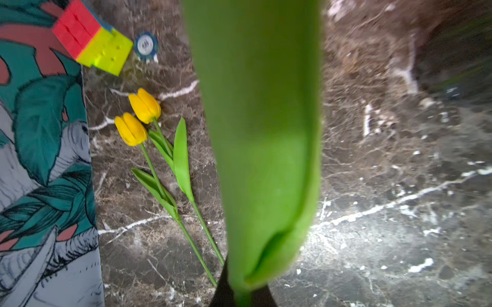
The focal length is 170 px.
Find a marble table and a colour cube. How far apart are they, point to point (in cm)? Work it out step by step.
Marble table: at (372, 213), depth ≈ 22.6 cm
Colour cube: at (90, 39), depth ≈ 21.9 cm
Offset across the image ≈ 42.1 cm
Depth offset = 22.6 - 21.9 = 0.7 cm
Distance = √(offset across the image² + depth offset²) = √(42.1² + 0.7²) = 42.1 cm
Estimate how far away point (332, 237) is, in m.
0.23
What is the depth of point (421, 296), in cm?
22.0
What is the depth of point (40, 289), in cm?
25.2
